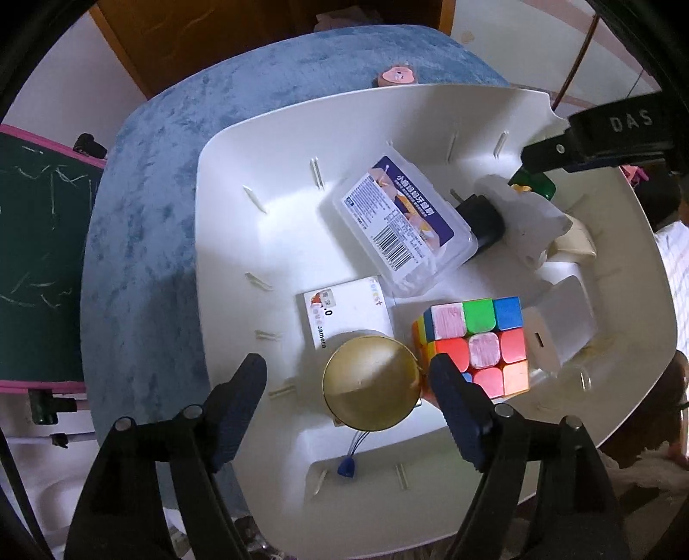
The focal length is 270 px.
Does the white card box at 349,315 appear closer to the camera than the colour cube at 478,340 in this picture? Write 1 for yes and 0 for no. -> 0
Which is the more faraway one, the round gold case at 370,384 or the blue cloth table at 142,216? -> blue cloth table
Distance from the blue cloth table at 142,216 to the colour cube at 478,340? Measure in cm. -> 33.1
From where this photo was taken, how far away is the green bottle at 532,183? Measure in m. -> 0.161
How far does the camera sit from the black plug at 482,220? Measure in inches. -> 6.6
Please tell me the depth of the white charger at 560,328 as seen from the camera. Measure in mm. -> 136
